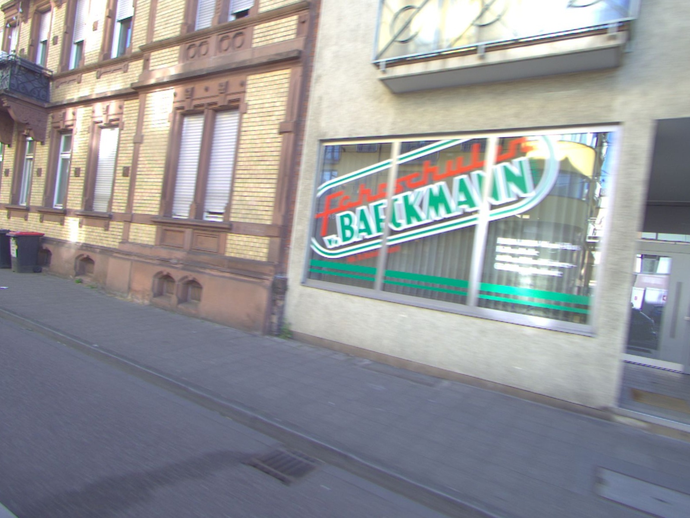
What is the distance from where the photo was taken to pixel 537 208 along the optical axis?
5603 mm

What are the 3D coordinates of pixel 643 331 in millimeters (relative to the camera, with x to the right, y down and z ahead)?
(5678, 1331, 8103)

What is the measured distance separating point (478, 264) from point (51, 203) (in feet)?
40.3

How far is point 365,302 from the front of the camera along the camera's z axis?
6366 millimetres

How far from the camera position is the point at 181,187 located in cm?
895

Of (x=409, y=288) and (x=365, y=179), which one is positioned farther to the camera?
(x=365, y=179)

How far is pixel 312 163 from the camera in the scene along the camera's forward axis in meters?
7.11

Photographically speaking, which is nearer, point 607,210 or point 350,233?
point 607,210

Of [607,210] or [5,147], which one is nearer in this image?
[607,210]

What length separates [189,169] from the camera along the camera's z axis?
883 centimetres

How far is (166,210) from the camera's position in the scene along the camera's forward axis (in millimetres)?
8963

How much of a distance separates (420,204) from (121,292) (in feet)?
22.3

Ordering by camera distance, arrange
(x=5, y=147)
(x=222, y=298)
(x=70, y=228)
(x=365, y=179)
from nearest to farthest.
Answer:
(x=365, y=179) → (x=222, y=298) → (x=70, y=228) → (x=5, y=147)

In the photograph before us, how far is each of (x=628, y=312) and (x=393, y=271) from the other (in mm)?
3095

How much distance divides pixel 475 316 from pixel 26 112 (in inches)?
521

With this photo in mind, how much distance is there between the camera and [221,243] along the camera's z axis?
7.89 meters

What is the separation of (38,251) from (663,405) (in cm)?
1417

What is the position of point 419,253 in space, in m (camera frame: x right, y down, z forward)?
(1.13, -0.08, 6.45)

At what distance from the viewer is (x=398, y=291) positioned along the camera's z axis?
6.57 metres

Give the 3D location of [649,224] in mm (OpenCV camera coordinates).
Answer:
(5806, -637, 8178)

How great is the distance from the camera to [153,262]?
28.7 ft

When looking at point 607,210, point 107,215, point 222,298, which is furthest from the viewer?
point 107,215

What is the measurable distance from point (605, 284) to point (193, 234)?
6.92m
